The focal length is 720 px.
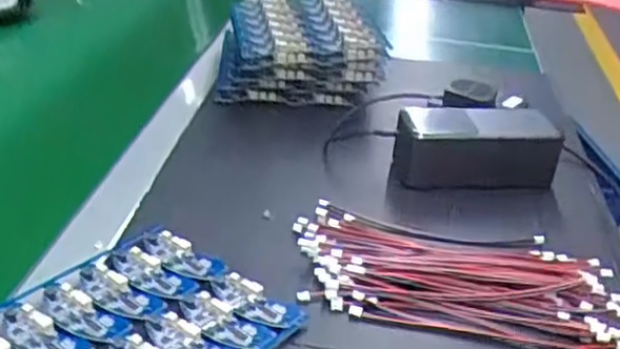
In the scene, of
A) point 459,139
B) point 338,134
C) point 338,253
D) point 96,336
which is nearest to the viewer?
point 96,336

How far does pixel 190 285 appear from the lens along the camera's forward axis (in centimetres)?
45.1

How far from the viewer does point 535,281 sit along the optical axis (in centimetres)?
46.8

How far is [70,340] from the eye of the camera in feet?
1.32

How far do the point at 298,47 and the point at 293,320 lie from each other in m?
0.28

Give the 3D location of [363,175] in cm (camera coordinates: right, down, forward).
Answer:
(4.7, 0.0, 62.9)

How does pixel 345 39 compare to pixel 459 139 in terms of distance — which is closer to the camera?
pixel 459 139

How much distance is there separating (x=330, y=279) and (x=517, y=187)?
225 mm

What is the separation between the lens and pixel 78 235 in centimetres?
68.2

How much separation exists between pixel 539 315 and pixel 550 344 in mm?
22

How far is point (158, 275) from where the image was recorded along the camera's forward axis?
45.6 centimetres

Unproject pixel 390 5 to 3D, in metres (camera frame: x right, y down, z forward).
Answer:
(0.117, -0.247, 1.056)

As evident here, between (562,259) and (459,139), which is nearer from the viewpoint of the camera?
(562,259)

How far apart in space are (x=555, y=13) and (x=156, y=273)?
77.5 cm

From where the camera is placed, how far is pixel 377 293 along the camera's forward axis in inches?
18.03

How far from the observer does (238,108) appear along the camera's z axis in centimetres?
70.4

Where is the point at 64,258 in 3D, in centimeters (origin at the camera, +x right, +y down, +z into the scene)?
(-23.3, 7.9, 68.6)

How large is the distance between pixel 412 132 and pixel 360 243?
120mm

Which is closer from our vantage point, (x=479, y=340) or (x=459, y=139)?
(x=479, y=340)

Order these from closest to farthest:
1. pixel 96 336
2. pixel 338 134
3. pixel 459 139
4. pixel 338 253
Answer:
pixel 96 336 → pixel 338 253 → pixel 459 139 → pixel 338 134

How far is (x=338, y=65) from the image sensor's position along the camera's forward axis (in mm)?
650

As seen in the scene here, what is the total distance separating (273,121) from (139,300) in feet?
1.01

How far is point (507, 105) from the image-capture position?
0.65 m
